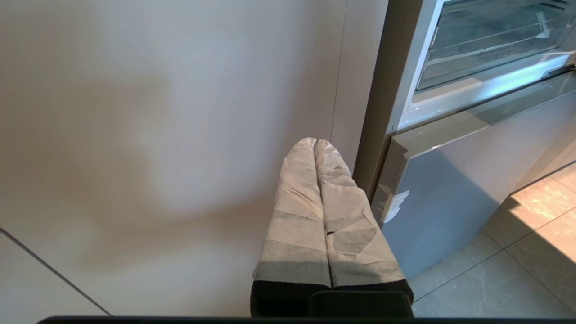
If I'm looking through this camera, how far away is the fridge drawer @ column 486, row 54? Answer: 62.9 centimeters
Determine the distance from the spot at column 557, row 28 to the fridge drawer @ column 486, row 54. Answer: 20.1 centimeters
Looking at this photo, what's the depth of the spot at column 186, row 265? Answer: 53.7 centimeters
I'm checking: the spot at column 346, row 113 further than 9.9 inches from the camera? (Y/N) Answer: Y
